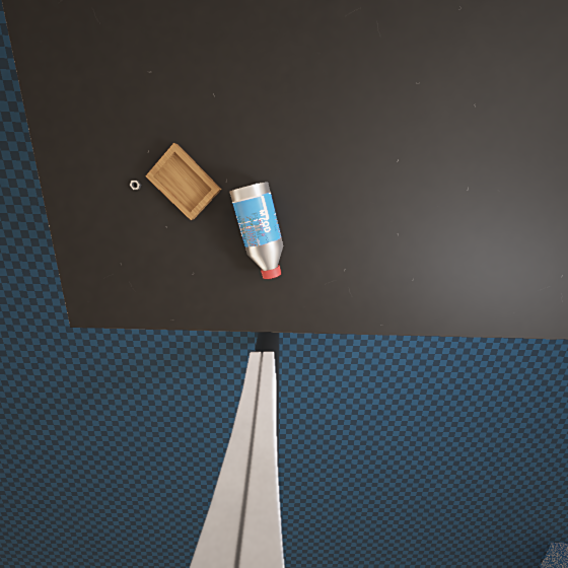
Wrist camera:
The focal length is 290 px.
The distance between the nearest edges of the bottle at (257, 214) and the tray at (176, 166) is 1.9 centimetres.
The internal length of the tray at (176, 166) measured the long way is 7.1 centimetres.
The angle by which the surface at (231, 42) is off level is 0°.
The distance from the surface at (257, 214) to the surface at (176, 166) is 14.6 centimetres.
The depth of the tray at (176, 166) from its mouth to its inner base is 0.9 centimetres.
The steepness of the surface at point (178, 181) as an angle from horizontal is 0°.
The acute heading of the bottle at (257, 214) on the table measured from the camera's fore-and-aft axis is 12°.
